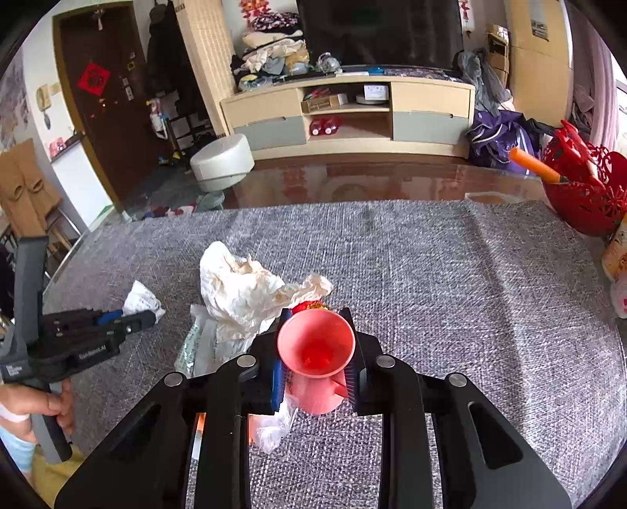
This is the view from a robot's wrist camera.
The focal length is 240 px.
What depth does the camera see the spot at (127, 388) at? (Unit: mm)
about 162 millimetres
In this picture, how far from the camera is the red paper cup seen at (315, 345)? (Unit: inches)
about 3.8 inches
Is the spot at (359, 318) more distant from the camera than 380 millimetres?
no
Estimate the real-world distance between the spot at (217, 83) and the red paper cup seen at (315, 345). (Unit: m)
about 1.606 metres
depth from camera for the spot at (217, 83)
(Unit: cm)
about 110.8 centimetres
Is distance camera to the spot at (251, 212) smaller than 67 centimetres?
yes
